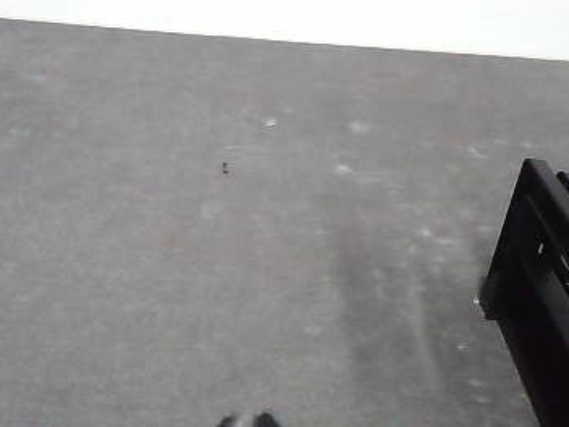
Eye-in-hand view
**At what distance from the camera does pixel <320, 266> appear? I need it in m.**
0.381 meters

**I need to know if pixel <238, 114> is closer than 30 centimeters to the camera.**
no

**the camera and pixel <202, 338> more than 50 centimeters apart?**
no

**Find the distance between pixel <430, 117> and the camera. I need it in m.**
0.575 meters

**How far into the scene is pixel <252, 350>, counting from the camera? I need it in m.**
0.317 meters

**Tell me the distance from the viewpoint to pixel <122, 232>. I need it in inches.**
15.5 inches

